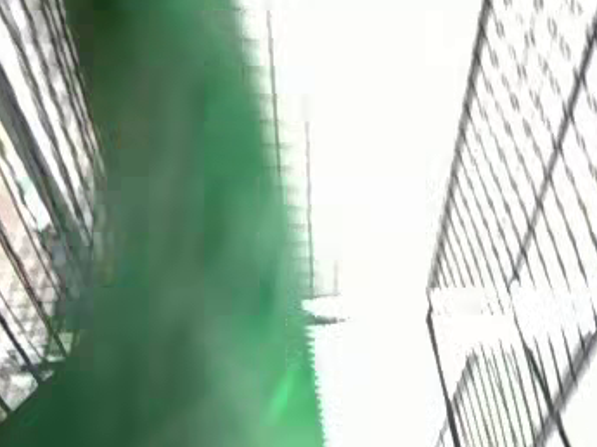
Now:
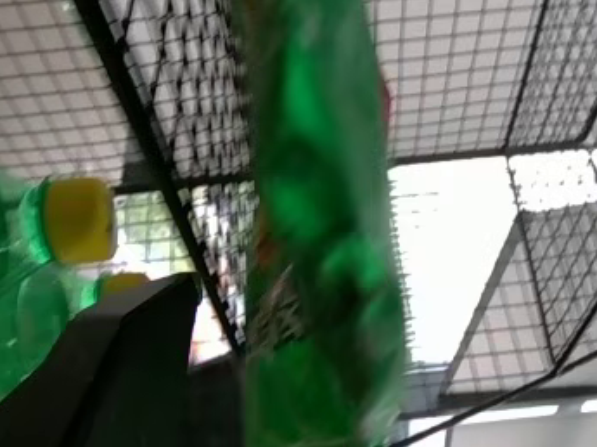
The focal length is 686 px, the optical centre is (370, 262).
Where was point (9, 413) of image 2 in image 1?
on the gripper
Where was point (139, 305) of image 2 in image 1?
on the gripper
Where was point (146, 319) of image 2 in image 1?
on the gripper
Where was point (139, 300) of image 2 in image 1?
on the gripper
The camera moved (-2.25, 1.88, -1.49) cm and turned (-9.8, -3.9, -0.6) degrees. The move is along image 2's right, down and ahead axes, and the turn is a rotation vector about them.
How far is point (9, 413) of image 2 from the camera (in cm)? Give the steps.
Match in image 1: it moves with the camera, so can't triangulate
Depth by eye: about 6.8 cm
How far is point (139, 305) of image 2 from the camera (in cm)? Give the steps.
Match in image 1: it moves with the camera, so can't triangulate
Depth by eye: about 8.5 cm
